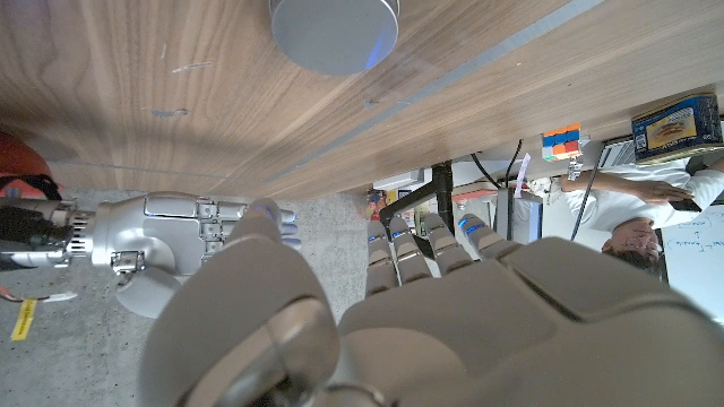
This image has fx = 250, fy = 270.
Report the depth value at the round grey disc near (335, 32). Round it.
7 in.
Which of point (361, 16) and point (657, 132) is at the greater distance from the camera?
Point (657, 132).
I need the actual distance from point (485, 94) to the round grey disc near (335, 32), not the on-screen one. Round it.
8 in.
